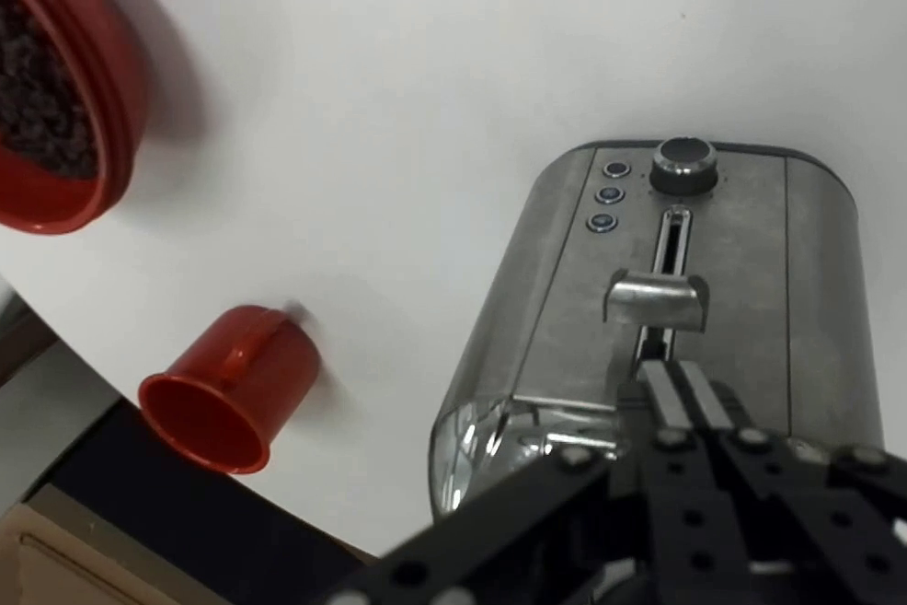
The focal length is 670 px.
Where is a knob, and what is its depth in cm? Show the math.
Position in the image: (683, 166)
Edges: (652, 166), (717, 166)
Span in the image = 717 − 652 = 65 px
Real span ≈ 2.6 cm
Distance from the camera = focal length × real span ÷ span in the image = 670 × 2.6 ÷ 65 = 26.8 cm
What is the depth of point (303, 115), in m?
0.372
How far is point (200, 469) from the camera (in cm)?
96.8
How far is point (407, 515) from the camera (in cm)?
62.1
